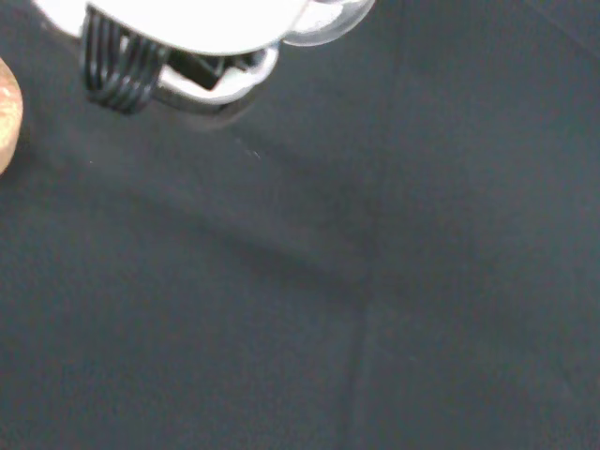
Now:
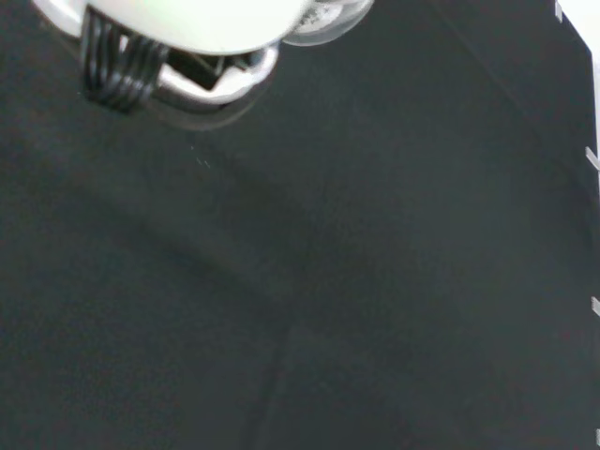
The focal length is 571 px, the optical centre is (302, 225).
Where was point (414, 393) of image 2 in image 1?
[514, 360]
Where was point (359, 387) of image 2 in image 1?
[451, 359]
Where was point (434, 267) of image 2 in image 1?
[515, 227]
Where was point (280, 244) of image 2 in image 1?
[343, 223]
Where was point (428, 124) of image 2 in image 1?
[485, 80]
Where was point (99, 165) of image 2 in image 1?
[151, 170]
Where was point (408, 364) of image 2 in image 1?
[502, 330]
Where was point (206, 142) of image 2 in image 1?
[252, 133]
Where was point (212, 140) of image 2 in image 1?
[257, 130]
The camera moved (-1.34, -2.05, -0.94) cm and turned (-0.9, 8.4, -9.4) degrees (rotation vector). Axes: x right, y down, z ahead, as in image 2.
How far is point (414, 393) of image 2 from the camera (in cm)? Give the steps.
Match in image 1: (514, 360)
Lens distortion: small
Without the rotation = (514, 360) rotated by (0.9, -8.4, 9.4) degrees = (400, 370)
Shift in y = 370 - 393 = -23 px
Pixels from centre = 370 - 225 = 145 px
Depth = (focal length * move down - pixels from centre * move ahead) / shift = (571 * (-2.05) - 145 * (-0.94)) / (-23) = (-1170.55 - (-136.3)) / (-23) = -1034.25 / (-23) = 45.0 cm
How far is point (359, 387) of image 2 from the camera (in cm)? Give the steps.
Match in image 1: (451, 359)
Lens distortion: small
Without the rotation = (451, 359) rotated by (0.9, -8.4, 9.4) degrees = (342, 362)
Shift in y = 362 - 387 = -25 px
Pixels from centre = 362 - 225 = 137 px
Depth = (focal length * move down - pixels from centre * move ahead) / shift = (571 * (-2.05) - 137 * (-0.94)) / (-25) = (-1170.55 - (-128.78)) / (-25) = -1041.77 / (-25) = 41.7 cm
